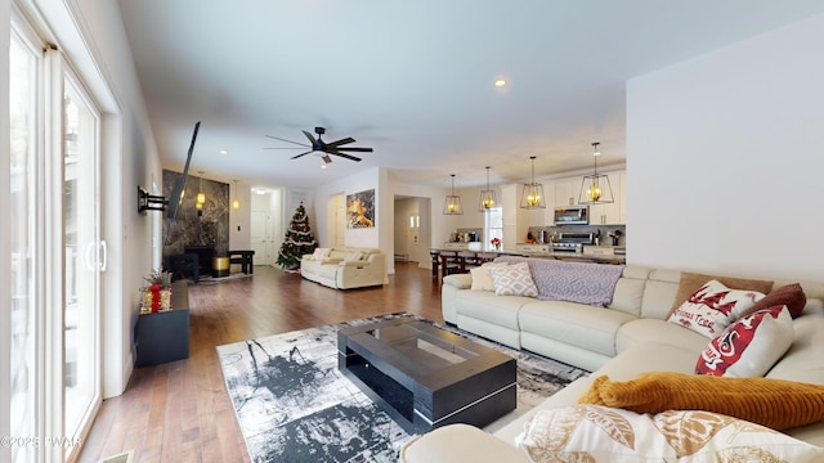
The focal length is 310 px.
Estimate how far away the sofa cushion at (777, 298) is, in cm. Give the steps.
Opposite edges: (745, 311), (802, 313)
Real size ~ 31.0 cm
Apparent size = sqrt((802 - 745)**2 + (313 - 311)**2) = 57 px
Depth = focal length * real size / apparent size = 310 * 31.0 / 57 = 168.6 cm
